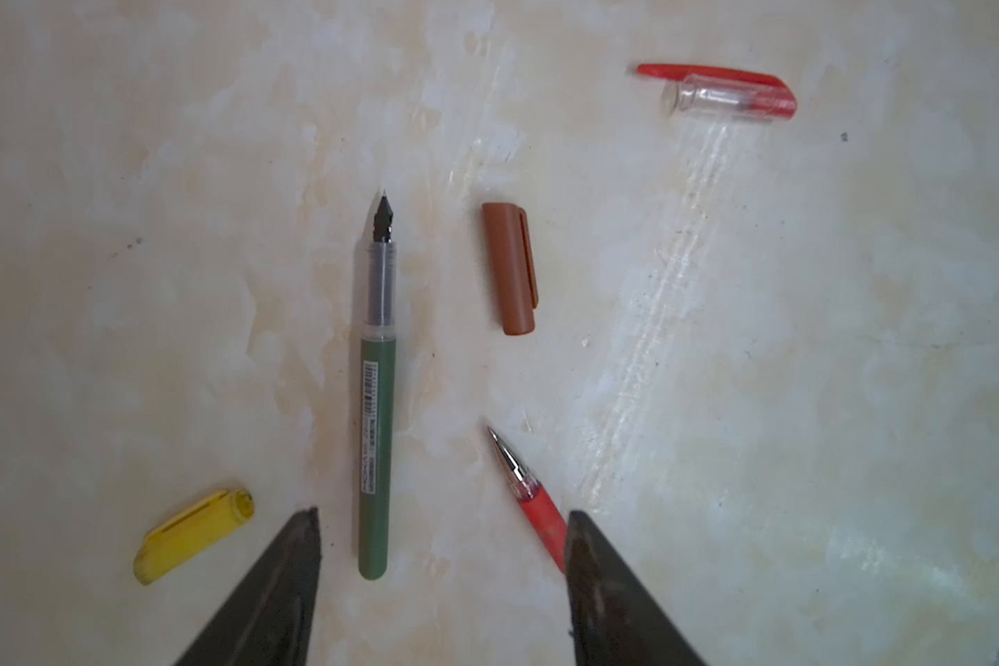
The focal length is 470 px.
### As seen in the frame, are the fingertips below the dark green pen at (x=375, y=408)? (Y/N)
Y.

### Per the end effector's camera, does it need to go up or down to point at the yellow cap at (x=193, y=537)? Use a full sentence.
In the camera picture, the jaws need to travel toward the yellow cap at (x=193, y=537) by going down.

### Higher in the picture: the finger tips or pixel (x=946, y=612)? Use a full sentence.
In the picture, the finger tips appear higher than pixel (x=946, y=612).

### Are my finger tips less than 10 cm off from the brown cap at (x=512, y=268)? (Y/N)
Y

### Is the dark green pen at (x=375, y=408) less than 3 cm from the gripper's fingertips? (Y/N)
N

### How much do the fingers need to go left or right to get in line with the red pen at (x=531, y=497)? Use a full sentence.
Compared with the fingertips, the red pen at (x=531, y=497) sits off to the side by 3.3 cm right.

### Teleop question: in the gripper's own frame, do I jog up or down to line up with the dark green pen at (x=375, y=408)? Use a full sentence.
To aim directly at the dark green pen at (x=375, y=408), the end effector must shift, in its own frame, down.

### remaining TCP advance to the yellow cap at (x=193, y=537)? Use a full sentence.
Looking down the gripper's axis, the fingertips are behind the yellow cap at (x=193, y=537) by 4.4 cm.

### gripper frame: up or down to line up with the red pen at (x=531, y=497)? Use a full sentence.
To aim directly at the red pen at (x=531, y=497), the end effector must shift, in its own frame, down.

